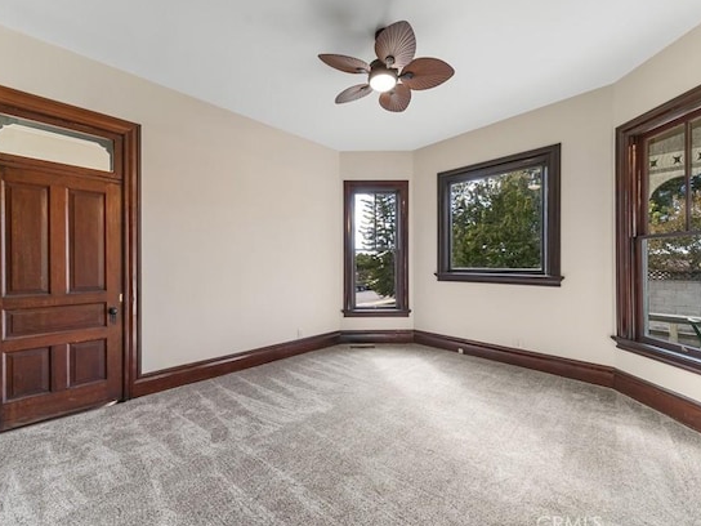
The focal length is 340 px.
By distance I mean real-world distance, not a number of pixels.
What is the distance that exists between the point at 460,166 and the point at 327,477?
3820 millimetres

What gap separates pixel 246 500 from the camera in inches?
68.8

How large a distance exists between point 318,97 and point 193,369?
2933mm

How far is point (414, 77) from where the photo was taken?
2.50 m

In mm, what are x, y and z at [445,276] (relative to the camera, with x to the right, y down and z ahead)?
(1264, 182, 4577)

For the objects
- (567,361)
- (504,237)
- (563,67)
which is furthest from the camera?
(504,237)

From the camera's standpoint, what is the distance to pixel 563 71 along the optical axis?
9.59ft

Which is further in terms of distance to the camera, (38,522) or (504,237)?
(504,237)

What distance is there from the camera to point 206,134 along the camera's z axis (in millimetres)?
3515

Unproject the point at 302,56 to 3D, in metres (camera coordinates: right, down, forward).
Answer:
(-0.38, -1.63, 2.71)

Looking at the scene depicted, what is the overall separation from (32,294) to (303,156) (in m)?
3.07

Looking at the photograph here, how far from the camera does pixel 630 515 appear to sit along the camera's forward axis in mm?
1608

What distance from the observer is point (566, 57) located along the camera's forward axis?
2716mm

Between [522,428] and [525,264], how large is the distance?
6.56ft

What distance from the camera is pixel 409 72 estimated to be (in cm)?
244

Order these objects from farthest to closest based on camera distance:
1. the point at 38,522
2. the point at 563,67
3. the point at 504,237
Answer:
1. the point at 504,237
2. the point at 563,67
3. the point at 38,522

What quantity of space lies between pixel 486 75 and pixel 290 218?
103 inches

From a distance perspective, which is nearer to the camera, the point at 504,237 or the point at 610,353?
the point at 610,353

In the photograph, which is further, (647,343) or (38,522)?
(647,343)

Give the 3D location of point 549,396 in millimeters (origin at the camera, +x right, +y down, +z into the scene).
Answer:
(1752, 1174, 3018)

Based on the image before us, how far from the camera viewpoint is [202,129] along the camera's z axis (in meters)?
3.48

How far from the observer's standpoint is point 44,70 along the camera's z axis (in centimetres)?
260

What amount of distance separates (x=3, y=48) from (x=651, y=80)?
4.91 metres
